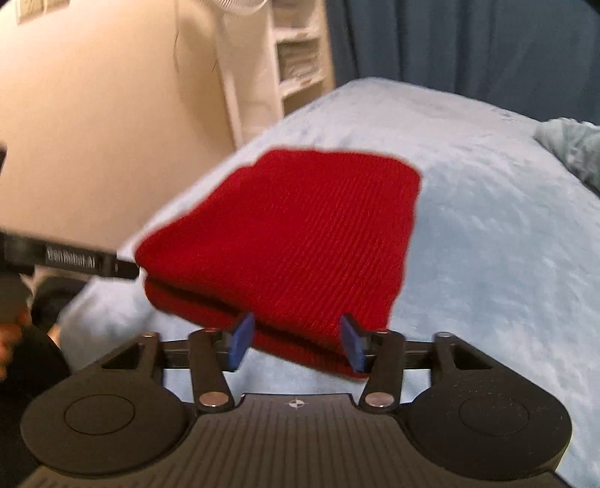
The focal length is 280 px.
1. Would the surface at x=432, y=238 be farther from the viewpoint than the surface at x=365, y=16?
No
2. Would the surface at x=179, y=306 be farther from the viewpoint than the surface at x=476, y=199?
No
3. Would the surface at x=458, y=113 be farther from the viewpoint than the surface at x=295, y=58?
No
4. How far from the camera would you say the surface at x=391, y=61 is? (Unit: millimeters)
1094 millimeters
